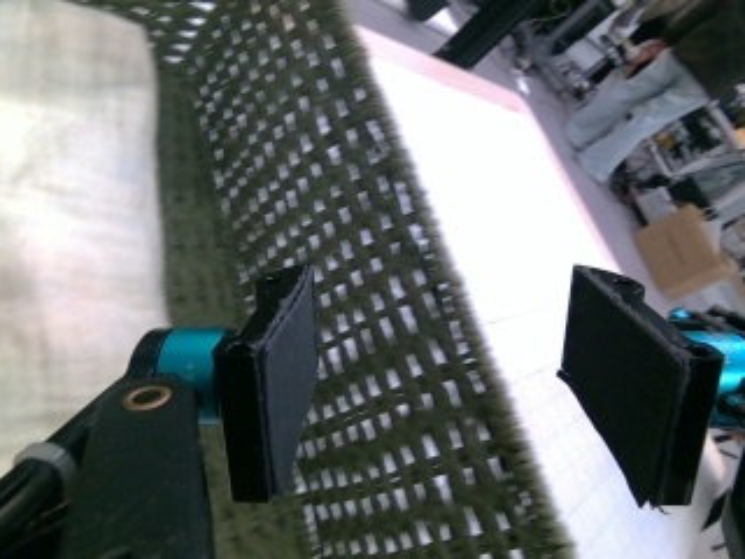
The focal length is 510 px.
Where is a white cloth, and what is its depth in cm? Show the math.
Location: (662, 94)
Opposite edges: (612, 87), (649, 136)
Apparent size = √((649 - 612)² + (136 - 87)²) = 61 px
Physical size ≈ 33.8 cm
Depth = focal length · physical size / apparent size = 510 · 33.8 / 61 = 282.6 cm
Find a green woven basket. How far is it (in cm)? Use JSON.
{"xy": [289, 182], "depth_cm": 21.3}
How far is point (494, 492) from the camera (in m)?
0.147
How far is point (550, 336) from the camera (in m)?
0.450
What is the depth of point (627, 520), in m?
0.396
